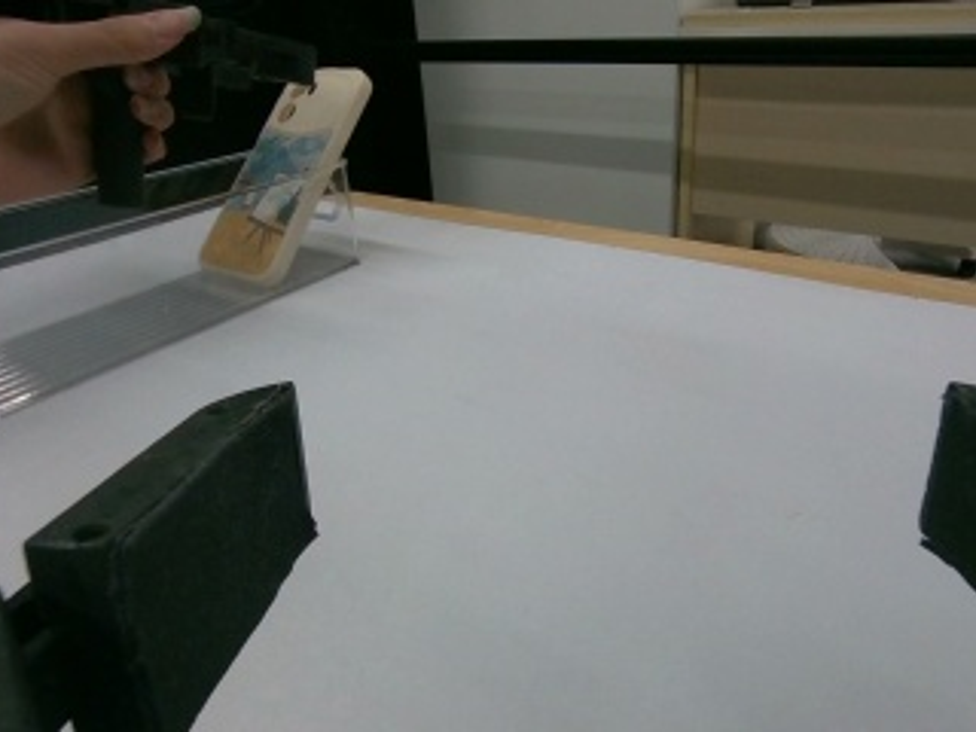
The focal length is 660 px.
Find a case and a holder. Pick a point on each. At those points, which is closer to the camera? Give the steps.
Case: at (288, 175), depth ≈ 44.1 cm
Holder: at (105, 327), depth ≈ 39.5 cm
Depths: 39.5 < 44.1
Closer to the camera: holder
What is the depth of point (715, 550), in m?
0.222
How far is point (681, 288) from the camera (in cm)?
41.6
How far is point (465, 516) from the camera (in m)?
0.241
